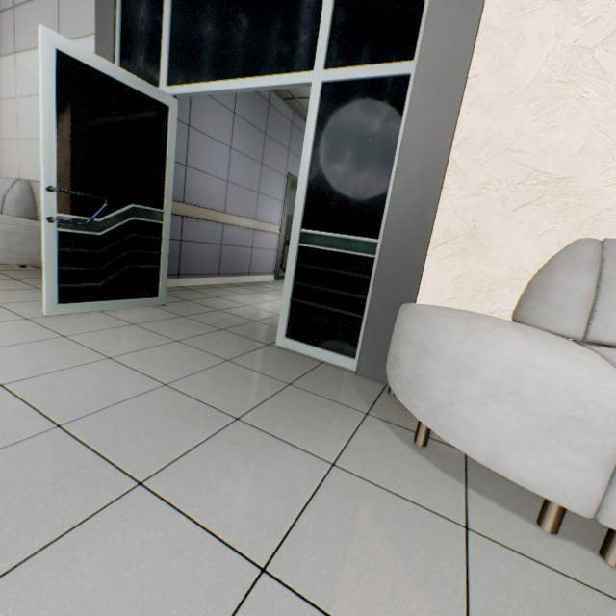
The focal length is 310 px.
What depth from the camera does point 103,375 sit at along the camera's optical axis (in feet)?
5.49

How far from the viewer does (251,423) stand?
4.77ft

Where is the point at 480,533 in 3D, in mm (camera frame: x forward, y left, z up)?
(1045, -586, -766)

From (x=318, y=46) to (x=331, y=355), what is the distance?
2.21 meters

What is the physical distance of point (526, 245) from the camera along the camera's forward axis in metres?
1.71

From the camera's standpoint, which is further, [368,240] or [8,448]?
[368,240]

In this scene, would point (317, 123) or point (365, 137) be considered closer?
point (365, 137)

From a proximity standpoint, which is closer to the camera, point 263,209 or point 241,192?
point 241,192

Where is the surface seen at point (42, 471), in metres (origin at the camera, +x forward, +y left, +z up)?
(1.02, 0.88, -0.54)

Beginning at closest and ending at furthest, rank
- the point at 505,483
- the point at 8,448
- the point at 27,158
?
the point at 8,448 → the point at 505,483 → the point at 27,158

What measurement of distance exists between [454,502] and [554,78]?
82.1 inches

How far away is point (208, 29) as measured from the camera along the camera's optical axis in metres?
2.57

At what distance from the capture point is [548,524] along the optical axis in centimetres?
108

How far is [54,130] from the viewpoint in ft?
7.16

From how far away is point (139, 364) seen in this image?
6.13 ft

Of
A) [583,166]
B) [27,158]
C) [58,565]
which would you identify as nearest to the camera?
[58,565]

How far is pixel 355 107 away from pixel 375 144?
305mm

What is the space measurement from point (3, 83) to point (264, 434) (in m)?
5.84

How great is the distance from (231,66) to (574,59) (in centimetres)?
230

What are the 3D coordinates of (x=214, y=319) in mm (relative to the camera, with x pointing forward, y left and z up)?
(3057, 931, -110)

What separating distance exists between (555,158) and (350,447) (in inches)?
71.2

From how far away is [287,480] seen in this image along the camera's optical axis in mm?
1143

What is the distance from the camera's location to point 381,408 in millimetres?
1795
